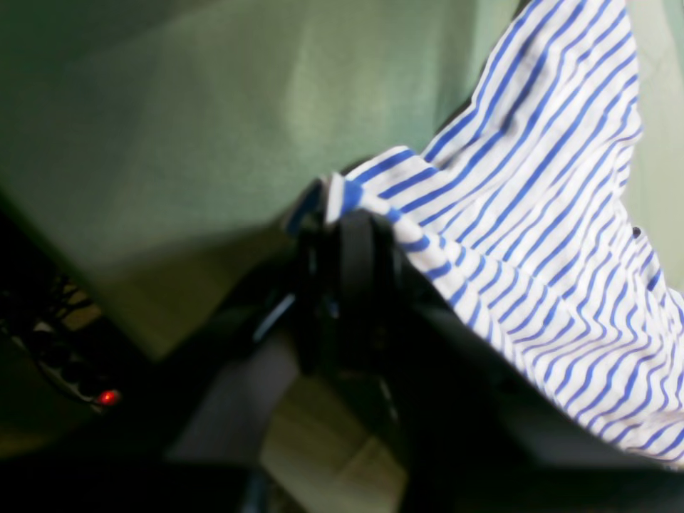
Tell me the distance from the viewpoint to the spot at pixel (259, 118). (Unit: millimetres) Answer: 206 millimetres
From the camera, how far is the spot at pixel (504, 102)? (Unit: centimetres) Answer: 27.7 centimetres
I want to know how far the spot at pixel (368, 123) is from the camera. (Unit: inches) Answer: 9.5 inches
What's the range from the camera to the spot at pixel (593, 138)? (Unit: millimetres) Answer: 314 millimetres
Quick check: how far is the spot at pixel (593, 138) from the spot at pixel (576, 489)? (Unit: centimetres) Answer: 34.7 centimetres
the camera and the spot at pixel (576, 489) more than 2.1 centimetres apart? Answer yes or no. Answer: Yes
